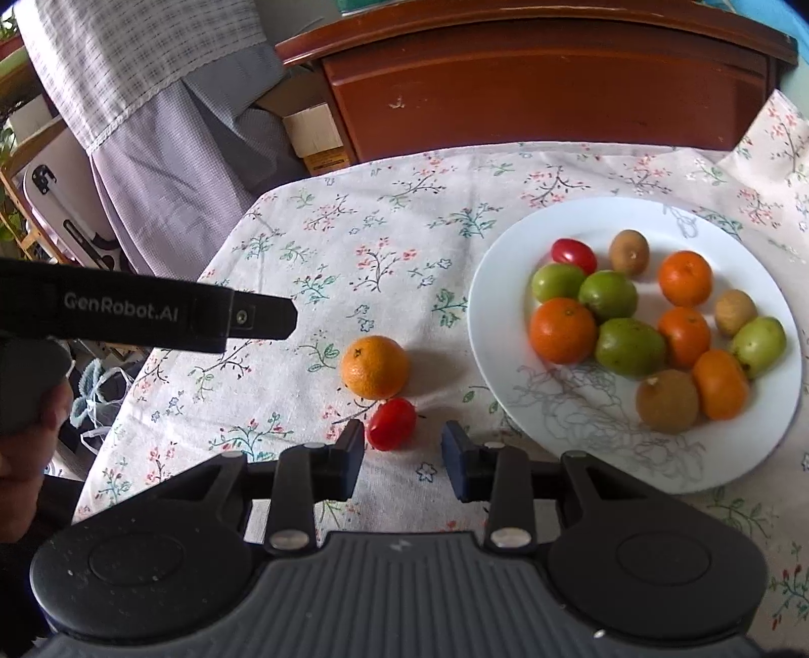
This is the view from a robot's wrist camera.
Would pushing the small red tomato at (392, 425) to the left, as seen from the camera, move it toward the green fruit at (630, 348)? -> no
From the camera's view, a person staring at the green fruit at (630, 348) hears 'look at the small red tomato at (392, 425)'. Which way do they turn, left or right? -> left
